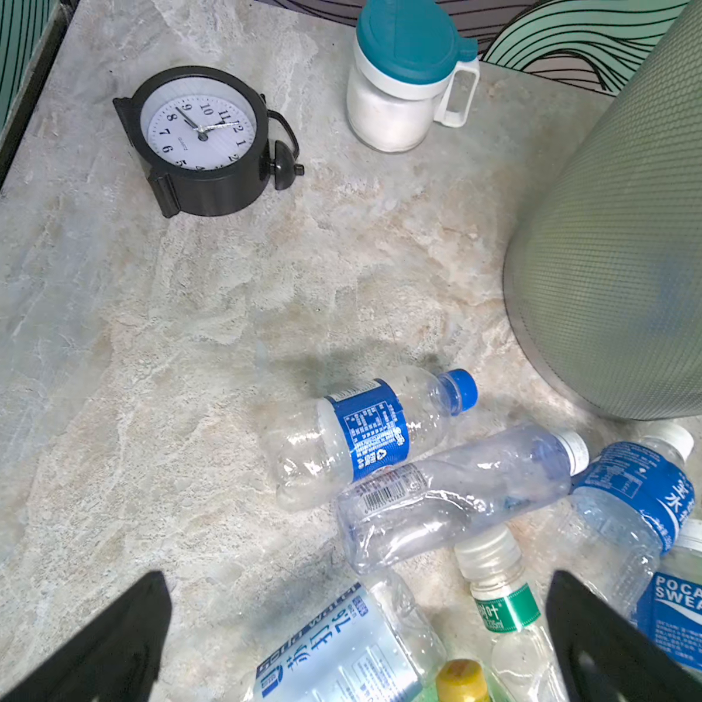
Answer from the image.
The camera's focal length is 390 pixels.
Q1. If a bug swapped left and right in a detector, which object would it wrongly call the left one, the black alarm clock or the teal lid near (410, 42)?
A1. the teal lid

Q2. If this photo were rotated 90 degrees counterclockwise, would the black alarm clock be above or below the teal lid?
A2. below

